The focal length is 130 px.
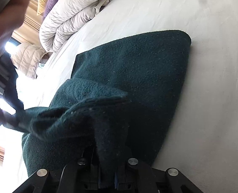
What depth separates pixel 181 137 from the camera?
0.072 m

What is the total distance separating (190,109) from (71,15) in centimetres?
93.1

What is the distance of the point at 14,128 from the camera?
0.114 m

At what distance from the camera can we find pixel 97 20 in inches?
20.08

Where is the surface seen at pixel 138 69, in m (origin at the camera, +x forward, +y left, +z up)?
(0.131, -0.020, 0.028)

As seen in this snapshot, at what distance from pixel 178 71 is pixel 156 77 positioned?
22 millimetres

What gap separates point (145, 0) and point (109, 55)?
237 mm

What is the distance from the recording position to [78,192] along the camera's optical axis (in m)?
0.051

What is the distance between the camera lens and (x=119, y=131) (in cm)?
8.4

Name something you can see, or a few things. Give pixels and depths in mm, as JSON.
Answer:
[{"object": "dark green cloth", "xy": [131, 68], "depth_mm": 136}]

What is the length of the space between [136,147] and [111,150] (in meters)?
0.029

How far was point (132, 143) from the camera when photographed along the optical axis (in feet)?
0.338

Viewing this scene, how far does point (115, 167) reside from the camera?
0.249 feet

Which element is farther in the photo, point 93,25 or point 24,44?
point 24,44

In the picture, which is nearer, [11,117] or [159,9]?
[11,117]

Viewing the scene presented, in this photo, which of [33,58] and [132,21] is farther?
[33,58]

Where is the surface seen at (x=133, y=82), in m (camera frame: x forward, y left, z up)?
(0.127, -0.014, 0.014)

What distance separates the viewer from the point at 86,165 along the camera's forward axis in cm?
7.3
